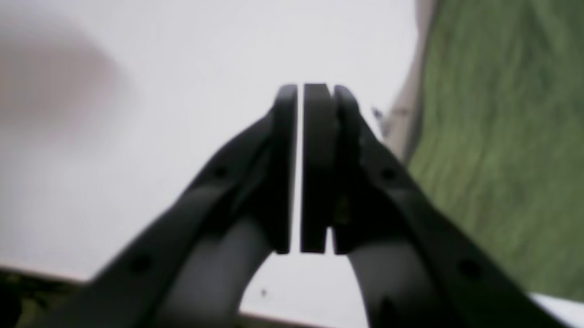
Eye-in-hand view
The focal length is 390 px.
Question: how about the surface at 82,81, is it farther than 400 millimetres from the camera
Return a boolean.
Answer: False

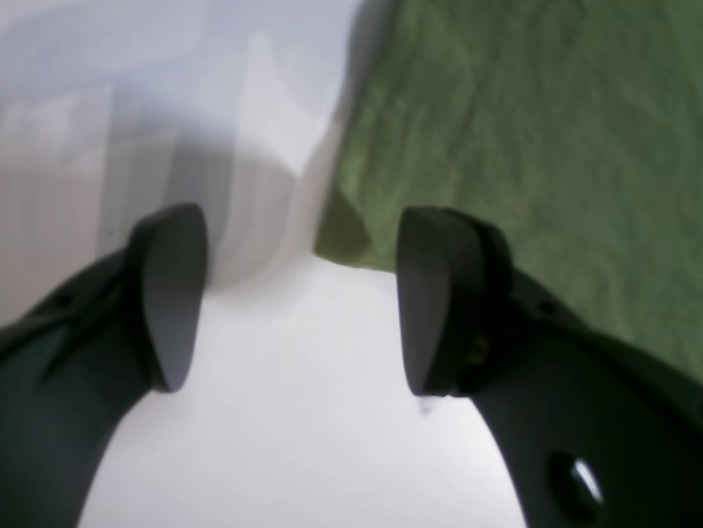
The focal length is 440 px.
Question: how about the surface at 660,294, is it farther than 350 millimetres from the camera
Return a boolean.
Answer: False

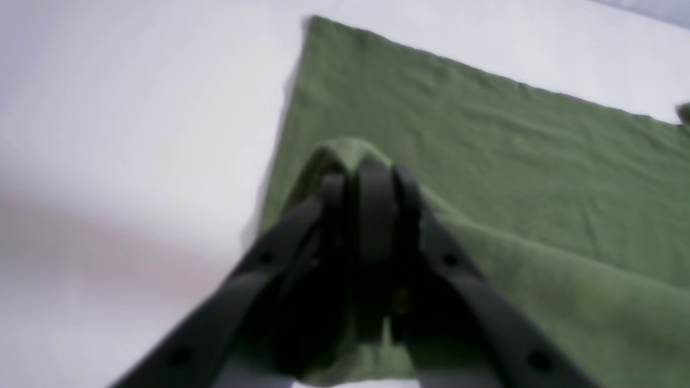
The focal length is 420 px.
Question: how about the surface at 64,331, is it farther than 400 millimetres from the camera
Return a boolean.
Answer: False

